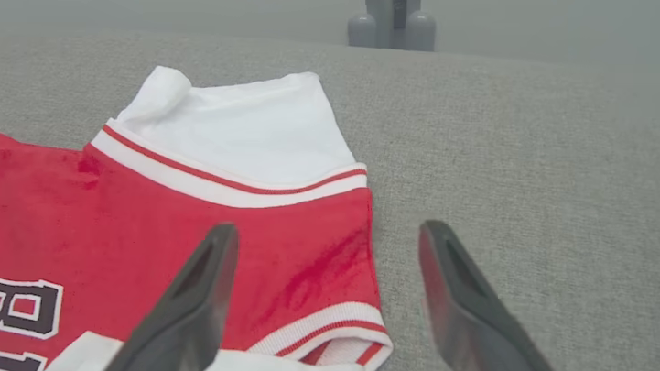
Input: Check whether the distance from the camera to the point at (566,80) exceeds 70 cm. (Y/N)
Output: N
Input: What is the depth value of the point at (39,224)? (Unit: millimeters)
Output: About 222 mm.
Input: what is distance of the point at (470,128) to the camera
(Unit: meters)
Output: Close to 0.267 m.
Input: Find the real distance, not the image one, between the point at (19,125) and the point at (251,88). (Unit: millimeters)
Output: About 157 mm, straight-line.
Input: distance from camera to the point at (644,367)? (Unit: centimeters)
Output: The depth is 17.6 cm.
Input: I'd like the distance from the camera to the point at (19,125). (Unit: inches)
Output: Depth: 11.5 in.
